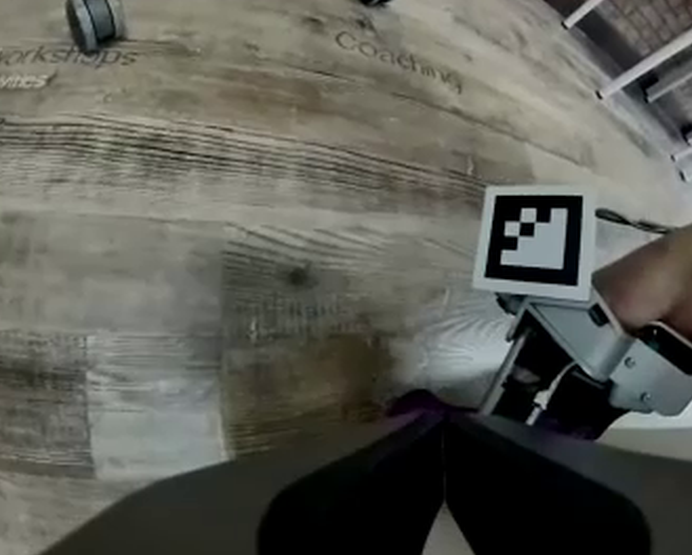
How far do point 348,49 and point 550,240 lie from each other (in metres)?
0.377

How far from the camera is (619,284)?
0.134 meters

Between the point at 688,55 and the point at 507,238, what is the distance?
177.7 centimetres

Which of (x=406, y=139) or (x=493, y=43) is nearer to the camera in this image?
(x=406, y=139)

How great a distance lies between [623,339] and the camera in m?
0.113

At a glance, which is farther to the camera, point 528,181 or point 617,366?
point 528,181

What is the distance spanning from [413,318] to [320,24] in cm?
39.5

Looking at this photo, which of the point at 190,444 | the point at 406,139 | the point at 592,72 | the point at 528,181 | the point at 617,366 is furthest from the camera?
the point at 592,72

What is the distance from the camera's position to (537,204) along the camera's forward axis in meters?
0.147

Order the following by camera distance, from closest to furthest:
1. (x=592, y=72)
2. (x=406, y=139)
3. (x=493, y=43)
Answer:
1. (x=406, y=139)
2. (x=493, y=43)
3. (x=592, y=72)

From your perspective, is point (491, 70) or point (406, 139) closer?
point (406, 139)

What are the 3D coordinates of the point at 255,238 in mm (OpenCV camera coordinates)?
(-77, -32, 279)

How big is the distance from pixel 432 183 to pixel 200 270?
0.257m

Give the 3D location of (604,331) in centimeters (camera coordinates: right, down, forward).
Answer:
(12.0, 2.8, 11.7)

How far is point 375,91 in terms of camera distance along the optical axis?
1.193 feet

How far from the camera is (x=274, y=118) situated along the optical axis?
31.1cm

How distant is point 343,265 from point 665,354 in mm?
255

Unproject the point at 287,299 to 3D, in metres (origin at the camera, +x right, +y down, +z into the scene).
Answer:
(-0.049, 0.018, 0.274)

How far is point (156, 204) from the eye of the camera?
0.850 ft

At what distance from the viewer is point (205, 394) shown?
0.779 feet

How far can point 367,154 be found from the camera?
0.336 m

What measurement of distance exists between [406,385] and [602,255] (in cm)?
45.9

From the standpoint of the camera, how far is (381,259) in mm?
310
